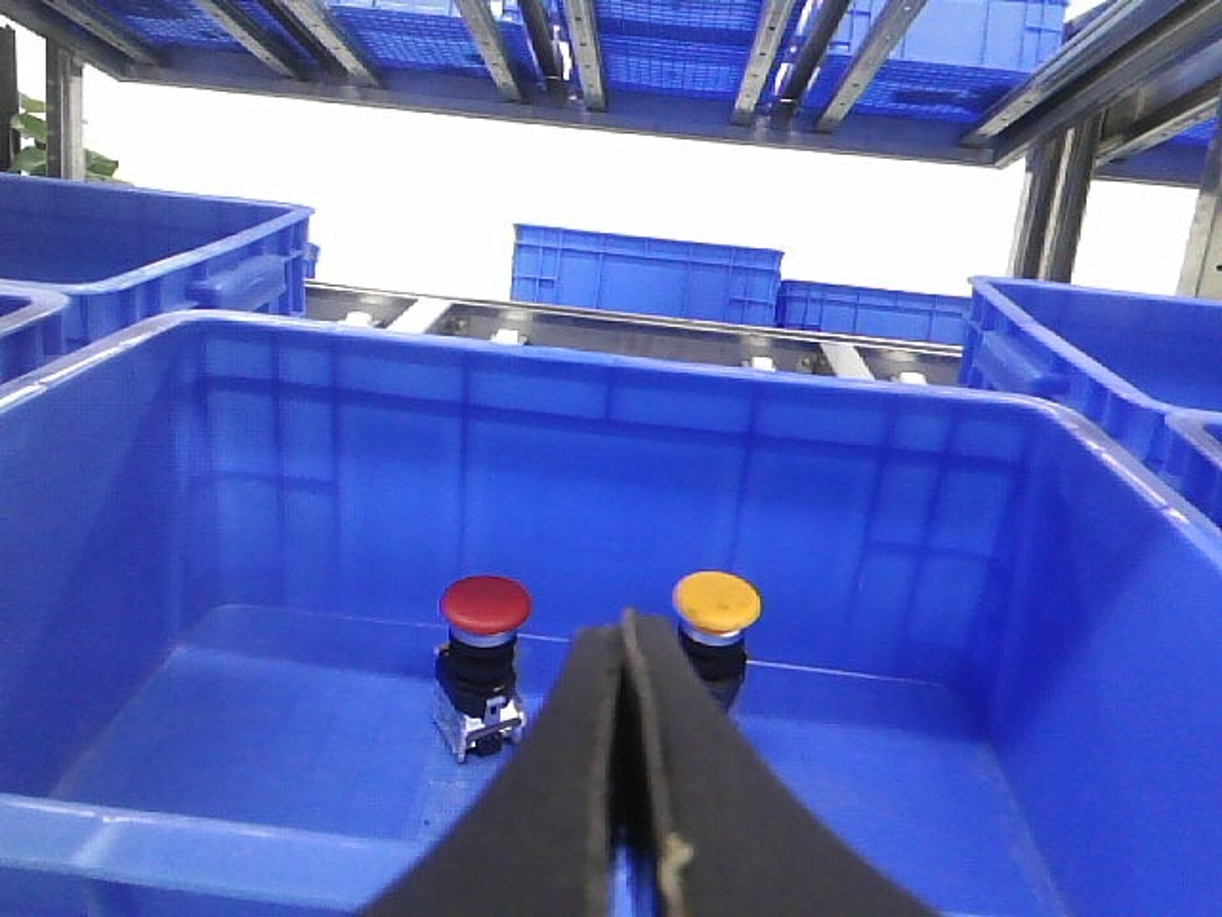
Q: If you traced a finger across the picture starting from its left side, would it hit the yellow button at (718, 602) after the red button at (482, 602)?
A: yes
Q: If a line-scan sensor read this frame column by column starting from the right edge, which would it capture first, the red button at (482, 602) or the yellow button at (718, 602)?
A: the yellow button
